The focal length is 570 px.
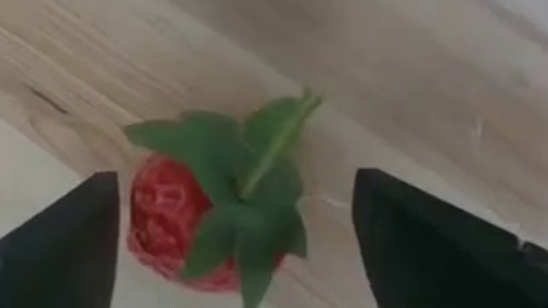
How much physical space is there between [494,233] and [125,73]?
7.7 centimetres

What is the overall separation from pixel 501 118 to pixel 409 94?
19 millimetres

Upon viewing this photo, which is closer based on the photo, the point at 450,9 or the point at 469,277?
the point at 469,277

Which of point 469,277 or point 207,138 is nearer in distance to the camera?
point 469,277

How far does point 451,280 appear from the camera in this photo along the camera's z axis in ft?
0.263

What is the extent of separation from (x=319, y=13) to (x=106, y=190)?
5.7 centimetres

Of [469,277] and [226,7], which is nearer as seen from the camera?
[469,277]

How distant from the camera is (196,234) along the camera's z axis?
0.107 metres

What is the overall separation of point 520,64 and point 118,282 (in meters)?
0.097

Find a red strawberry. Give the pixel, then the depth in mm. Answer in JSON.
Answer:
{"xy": [191, 219], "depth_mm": 107}

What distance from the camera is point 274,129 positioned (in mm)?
118

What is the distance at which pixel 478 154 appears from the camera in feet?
0.409

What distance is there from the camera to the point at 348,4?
118mm

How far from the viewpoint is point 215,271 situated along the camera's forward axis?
11.1 cm

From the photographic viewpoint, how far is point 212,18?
4.65 inches

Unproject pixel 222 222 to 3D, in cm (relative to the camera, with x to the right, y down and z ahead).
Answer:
(-1.0, 1.3, 10.7)

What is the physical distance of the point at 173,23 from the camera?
4.65 inches

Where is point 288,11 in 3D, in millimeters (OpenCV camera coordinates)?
(3, -30, 118)
